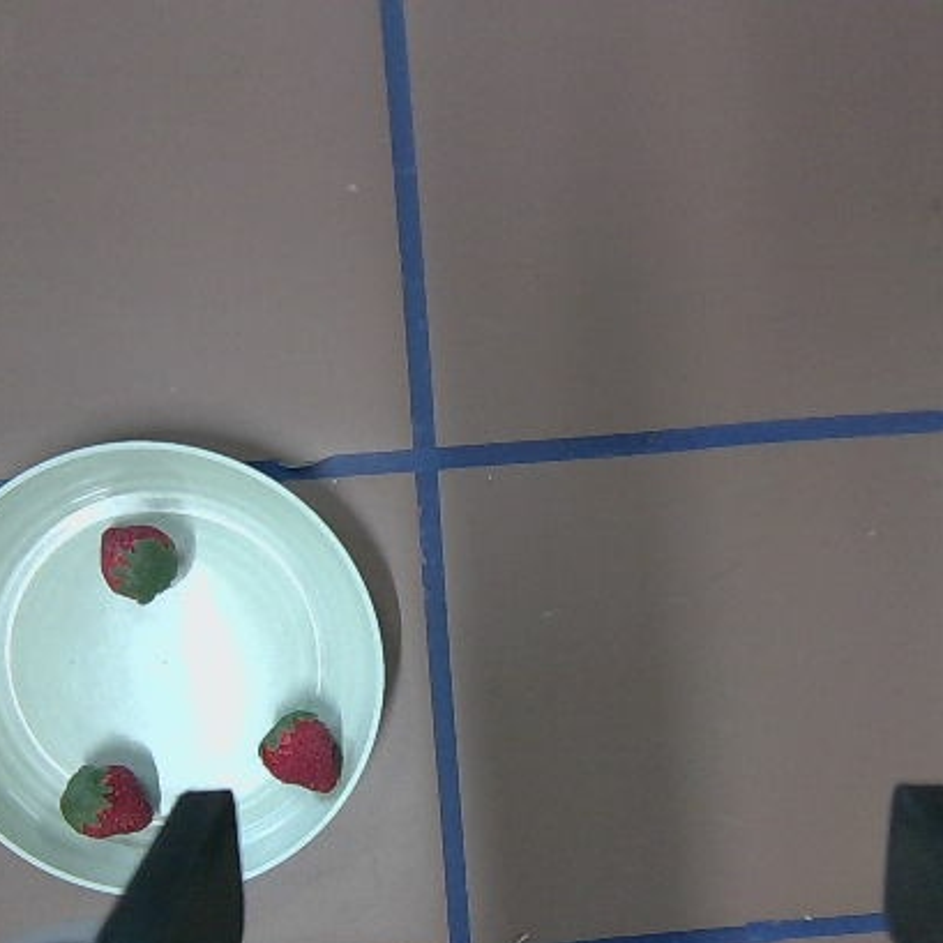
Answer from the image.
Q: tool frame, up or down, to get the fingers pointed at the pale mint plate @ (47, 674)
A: It's down in the gripper's frame.
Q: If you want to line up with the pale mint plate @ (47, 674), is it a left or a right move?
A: Confirmed: left.
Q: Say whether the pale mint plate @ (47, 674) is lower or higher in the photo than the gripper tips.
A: The pale mint plate @ (47, 674) is higher in the photo.
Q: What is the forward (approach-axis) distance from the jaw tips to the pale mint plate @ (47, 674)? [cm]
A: 29.8cm in the pointing direction.
